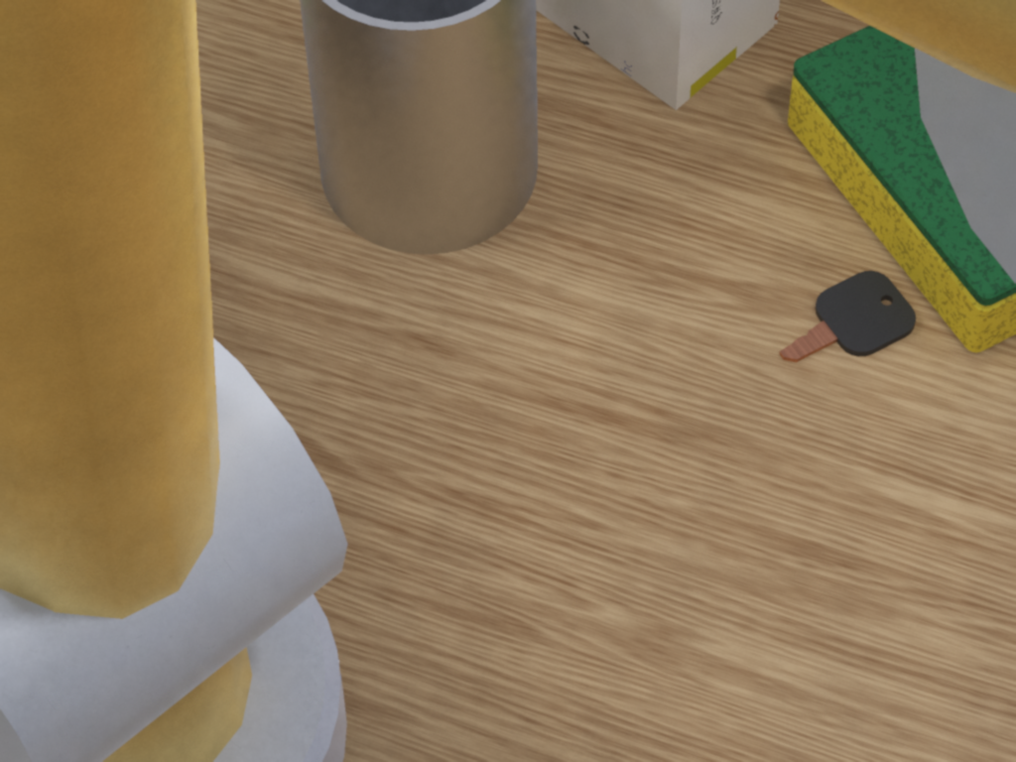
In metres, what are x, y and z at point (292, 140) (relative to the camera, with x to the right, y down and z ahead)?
(-0.074, -0.082, 0.944)

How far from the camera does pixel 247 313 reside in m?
0.905

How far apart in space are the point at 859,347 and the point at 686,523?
0.086m

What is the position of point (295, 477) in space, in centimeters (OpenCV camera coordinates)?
(-5.4, 2.5, 70.3)

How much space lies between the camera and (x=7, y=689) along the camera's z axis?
0.669 m

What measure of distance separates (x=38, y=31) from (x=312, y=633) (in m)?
0.363

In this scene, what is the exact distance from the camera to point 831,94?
0.909m

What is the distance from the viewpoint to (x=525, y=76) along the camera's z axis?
873 mm

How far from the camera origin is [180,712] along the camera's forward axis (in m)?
0.744

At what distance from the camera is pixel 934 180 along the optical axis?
2.916 ft

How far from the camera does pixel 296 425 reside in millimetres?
881

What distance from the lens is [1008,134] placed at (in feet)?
1.357

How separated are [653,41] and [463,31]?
12.0cm

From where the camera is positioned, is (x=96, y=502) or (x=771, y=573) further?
(x=771, y=573)

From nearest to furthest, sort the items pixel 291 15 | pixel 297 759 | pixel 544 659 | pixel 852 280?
pixel 297 759 → pixel 544 659 → pixel 852 280 → pixel 291 15

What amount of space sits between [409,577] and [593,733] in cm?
7.7

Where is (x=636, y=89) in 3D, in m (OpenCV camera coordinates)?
(0.044, -0.100, 0.954)

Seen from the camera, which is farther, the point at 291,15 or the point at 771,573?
the point at 291,15

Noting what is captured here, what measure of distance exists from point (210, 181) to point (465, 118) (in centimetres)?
11.5

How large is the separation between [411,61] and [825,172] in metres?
0.169

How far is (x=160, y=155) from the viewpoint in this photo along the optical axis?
52.3 cm

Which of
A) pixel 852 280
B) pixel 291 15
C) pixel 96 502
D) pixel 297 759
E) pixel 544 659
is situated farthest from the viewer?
pixel 291 15
